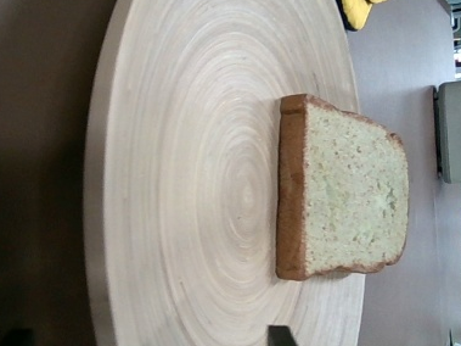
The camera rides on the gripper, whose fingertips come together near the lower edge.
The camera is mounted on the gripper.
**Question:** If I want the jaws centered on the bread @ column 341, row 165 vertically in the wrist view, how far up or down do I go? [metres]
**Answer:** Up: 0.048 m.

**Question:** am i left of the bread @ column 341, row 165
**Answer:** Yes.

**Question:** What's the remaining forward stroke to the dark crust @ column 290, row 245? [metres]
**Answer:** Roughly 0.128 m.

